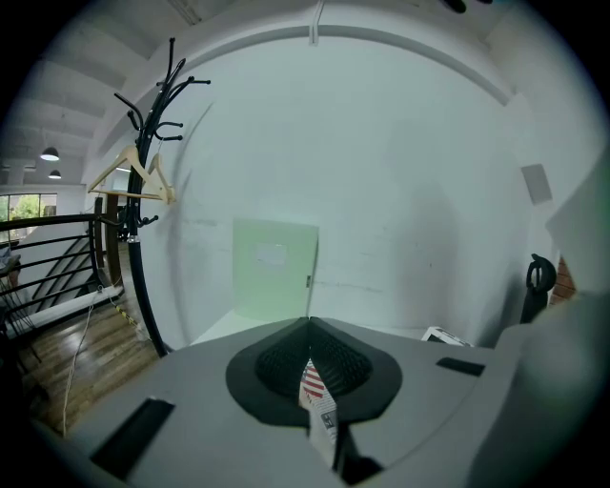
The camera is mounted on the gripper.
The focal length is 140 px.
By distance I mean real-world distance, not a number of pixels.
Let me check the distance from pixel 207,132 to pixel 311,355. 84.8 centimetres
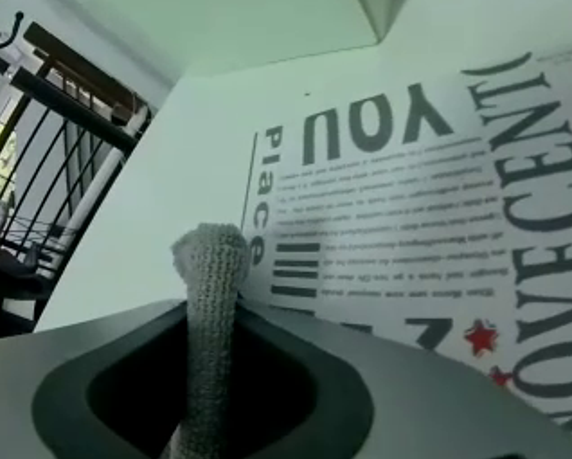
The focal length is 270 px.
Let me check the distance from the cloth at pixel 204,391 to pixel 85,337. 4.6 centimetres
